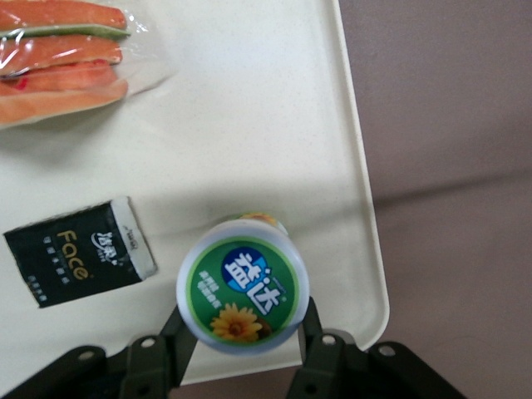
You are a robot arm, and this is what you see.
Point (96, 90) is 0.028 m above the table.
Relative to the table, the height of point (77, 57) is 0.036 m.
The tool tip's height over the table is 0.067 m.
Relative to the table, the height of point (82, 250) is 0.030 m.
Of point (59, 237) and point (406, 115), point (59, 237) is higher.
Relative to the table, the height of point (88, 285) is 0.028 m.
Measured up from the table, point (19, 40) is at 0.063 m.
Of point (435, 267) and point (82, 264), point (435, 267) is lower.
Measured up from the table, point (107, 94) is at 0.021 m.
